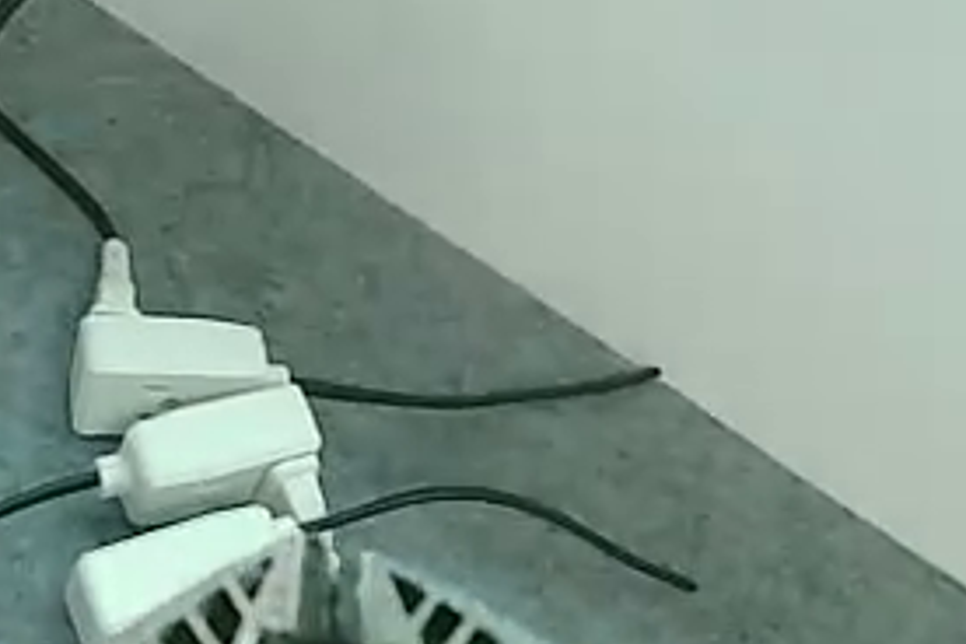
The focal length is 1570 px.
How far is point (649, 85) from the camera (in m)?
0.443
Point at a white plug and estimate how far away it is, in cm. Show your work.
Pixel: (194, 460)
Edges: (103, 483), (318, 432)
Size in the image = sqrt((318 - 103)^2 + (483 - 432)^2) = 221 px
Physical size: about 5.3 cm
Distance = focal length * physical size / size in the image = 1570 * 5.3 / 221 = 37.7 cm
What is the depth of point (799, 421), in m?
0.490
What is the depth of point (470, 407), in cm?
42.4
